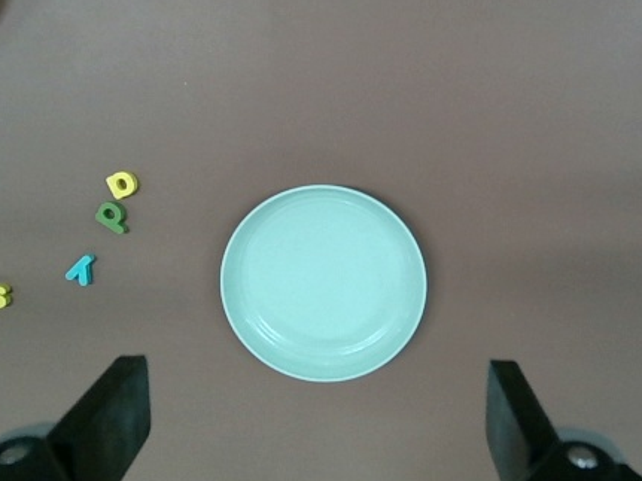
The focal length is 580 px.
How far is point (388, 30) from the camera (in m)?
0.54
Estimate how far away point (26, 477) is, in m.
0.10
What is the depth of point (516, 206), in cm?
55.6
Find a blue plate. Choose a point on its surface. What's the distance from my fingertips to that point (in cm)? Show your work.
Where the fingertips would meet: pixel (323, 372), depth ≈ 16.4 cm
Blue plate: pixel (322, 265), depth ≈ 57.0 cm
Ahead = object depth − fingertip depth = 57.0 − 16.4 = 40.6 cm
Right of the fingertips ≈ -2.7 cm
Down from the fingertips ≈ 4.2 cm
Straight-line distance = √(ahead² + right² + down²) = √(40.6² + (-2.7)² + 4.2²) = 40.9 cm
